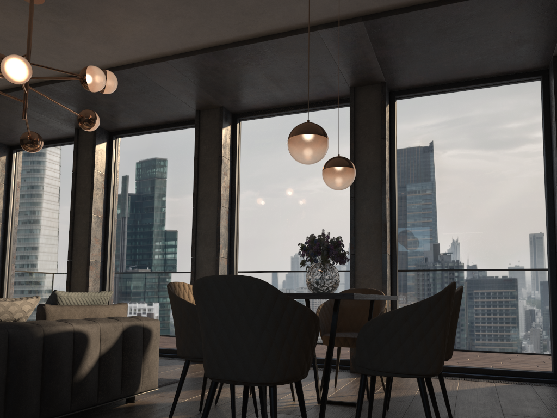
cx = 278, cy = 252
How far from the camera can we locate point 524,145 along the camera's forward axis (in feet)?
15.6

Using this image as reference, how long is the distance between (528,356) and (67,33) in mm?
5168

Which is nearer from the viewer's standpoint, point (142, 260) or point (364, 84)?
point (364, 84)

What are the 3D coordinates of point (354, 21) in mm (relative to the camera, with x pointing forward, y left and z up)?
(3965, -626, 1910)

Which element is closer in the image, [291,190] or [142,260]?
[291,190]

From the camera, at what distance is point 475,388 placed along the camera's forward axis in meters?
4.07

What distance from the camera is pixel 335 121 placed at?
5.49 metres

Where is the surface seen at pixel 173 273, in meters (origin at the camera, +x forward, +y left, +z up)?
(6.12, 1.34, -0.26)

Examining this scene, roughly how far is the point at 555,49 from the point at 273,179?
3.07 metres

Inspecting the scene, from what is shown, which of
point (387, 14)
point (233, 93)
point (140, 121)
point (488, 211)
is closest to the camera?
point (387, 14)

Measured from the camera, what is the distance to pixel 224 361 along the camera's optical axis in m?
2.00

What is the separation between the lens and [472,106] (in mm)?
4954

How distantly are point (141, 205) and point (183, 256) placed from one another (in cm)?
97

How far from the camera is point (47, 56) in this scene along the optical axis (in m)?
4.69

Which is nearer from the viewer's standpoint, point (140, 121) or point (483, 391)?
point (483, 391)

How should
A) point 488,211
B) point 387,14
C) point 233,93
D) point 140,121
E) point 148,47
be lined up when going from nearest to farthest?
point 387,14, point 148,47, point 488,211, point 233,93, point 140,121

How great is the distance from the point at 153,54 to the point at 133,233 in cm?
255

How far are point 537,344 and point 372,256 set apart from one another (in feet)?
5.72

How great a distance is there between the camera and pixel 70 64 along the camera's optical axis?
4.84 meters

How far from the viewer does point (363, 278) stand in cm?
494

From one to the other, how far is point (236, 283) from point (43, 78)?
2.76 meters

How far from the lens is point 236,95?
17.8ft

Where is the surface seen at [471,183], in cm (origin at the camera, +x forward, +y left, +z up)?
(489, -197, 71)
